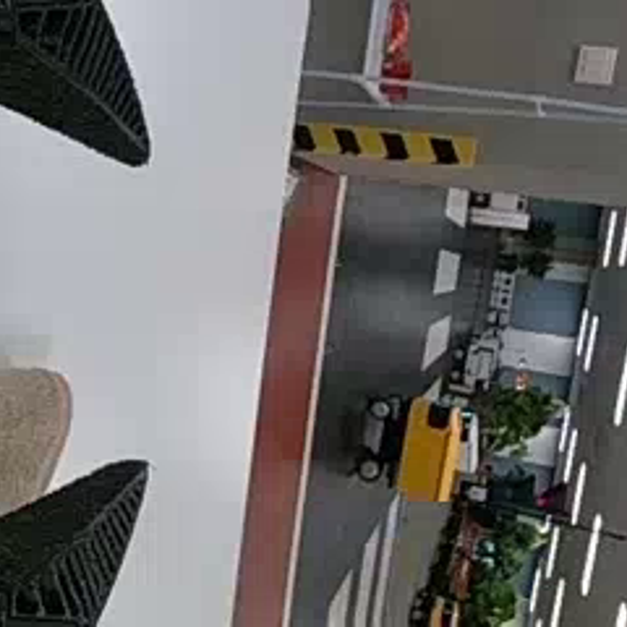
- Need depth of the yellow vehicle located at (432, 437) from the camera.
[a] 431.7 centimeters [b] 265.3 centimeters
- [a]
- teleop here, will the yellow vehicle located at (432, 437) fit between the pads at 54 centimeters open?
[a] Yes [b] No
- [a]
